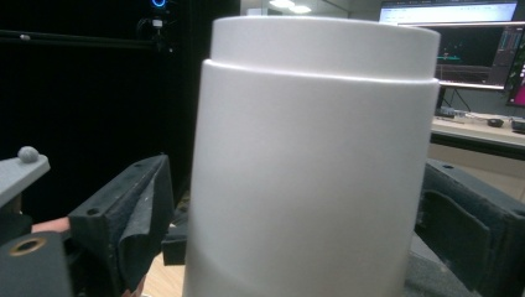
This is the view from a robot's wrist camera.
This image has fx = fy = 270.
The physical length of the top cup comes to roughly 5.6 centimetres.
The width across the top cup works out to 1.1 centimetres.
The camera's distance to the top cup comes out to 5.7 centimetres.
